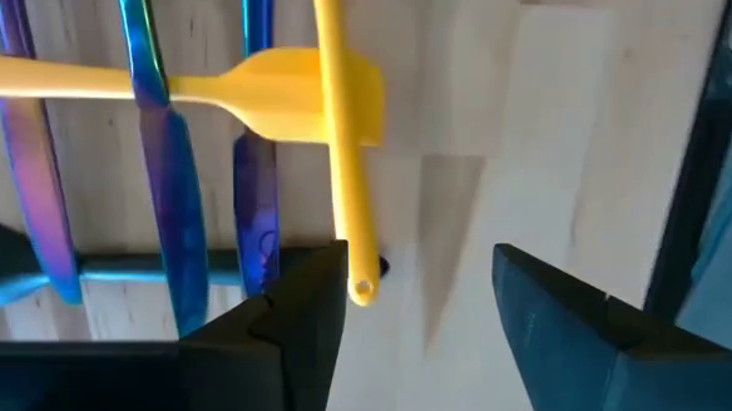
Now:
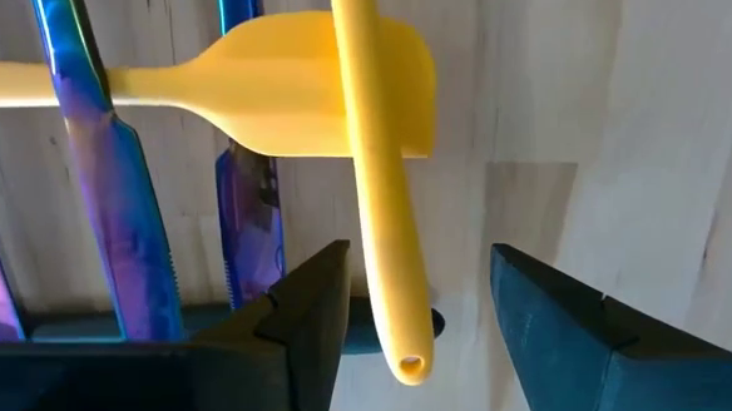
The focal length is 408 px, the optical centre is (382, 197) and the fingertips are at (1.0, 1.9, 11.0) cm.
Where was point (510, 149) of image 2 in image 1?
[437, 144]
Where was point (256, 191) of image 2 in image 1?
[262, 166]
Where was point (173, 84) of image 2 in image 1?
[213, 88]
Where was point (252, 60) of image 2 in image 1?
[267, 77]
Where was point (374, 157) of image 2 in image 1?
[342, 144]
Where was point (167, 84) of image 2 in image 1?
[208, 88]
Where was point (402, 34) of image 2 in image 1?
[364, 65]
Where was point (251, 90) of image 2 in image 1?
[265, 96]
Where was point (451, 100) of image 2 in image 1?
[398, 108]
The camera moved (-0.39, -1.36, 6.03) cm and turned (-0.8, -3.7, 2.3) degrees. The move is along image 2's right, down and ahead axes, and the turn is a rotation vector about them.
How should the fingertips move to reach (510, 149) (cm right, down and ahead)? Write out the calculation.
In image 1: (437, 144)
Lens distortion: small
Without the rotation = (437, 144) rotated by (0.8, 3.7, -2.3) degrees = (462, 135)
Parallax in x = 462 - 510 = -48 px
Pixels from centre = 462 - 382 = 80 px
Depth = (focal length * move right - pixels from centre * move ahead) / parallax = (408 * (-0.39) - 80 * 6.03) / (-48) = (-159.12 - 482.4) / (-48) = -641.52 / (-48) = 13.4 cm
Right of the camera = (x - centre x) * depth / focal length = (510 - 382) * 13.4 / 408 = 4.2 cm
Down from the camera = (y - centre y) * depth / focal length = (149 - 197) * 13.4 / 408 = -1.6 cm
From the fingertips = (right, down, depth) - fingertips = (4.2, -1.6, 13.4) - (1.0, 1.9, 11.0) = (3.2, -3.5, 2.4) cm
Between the fingers? no
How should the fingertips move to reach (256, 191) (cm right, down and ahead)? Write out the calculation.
In image 1: (262, 166)
Lens distortion: small
Without the rotation = (262, 166) rotated by (0.8, 3.7, -2.3) degrees = (289, 165)
Parallax in x = 289 - 256 = 33 px
Pixels from centre = 289 - 382 = -93 px
Depth = (focal length * move right - pixels from centre * move ahead) / parallax = (408 * (-0.39) - (-93) * 6.03) / 33 = (-159.12 - (-560.79)) / 33 = 401.67 / 33 = 12.2 cm
Right of the camera = (x - centre x) * depth / focal length = (256 - 382) * 12.2 / 408 = -3.8 cm
Down from the camera = (y - centre y) * depth / focal length = (191 - 197) * 12.2 / 408 = -0.2 cm
From the fingertips = (right, down, depth) - fingertips = (-3.8, -0.2, 12.2) - (1.0, 1.9, 11.0) = (-4.8, -2.1, 1.2) cm
Between the fingers? no
